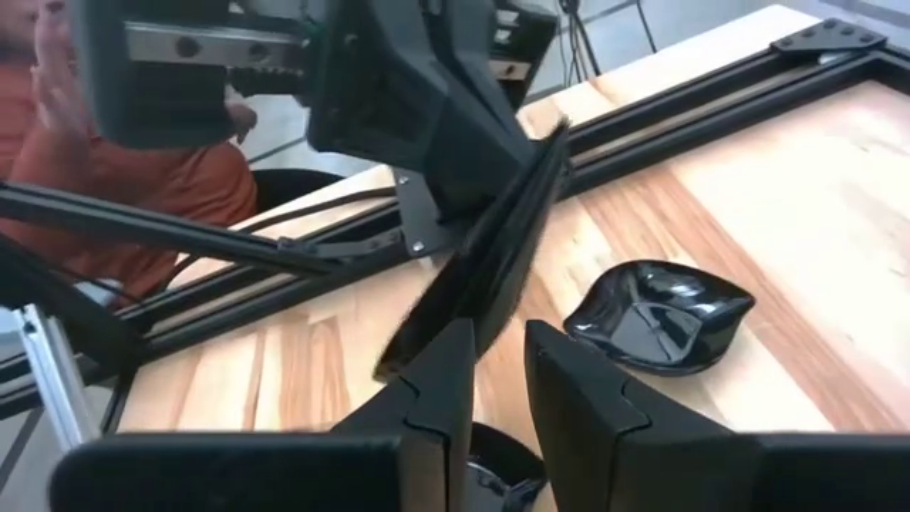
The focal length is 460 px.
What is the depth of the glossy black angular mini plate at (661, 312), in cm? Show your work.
Actual span ≈ 8.8 cm
Opposite edges: (598, 280), (726, 351)
Span in the image = √((726 - 598)² + (351 - 280)²) = 146 px
Distance from the camera = focal length · actual span / span in the image = 460 · 8.8 / 146 = 27.7 cm
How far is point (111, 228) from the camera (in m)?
0.363
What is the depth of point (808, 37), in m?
0.421
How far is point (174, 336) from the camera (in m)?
0.443
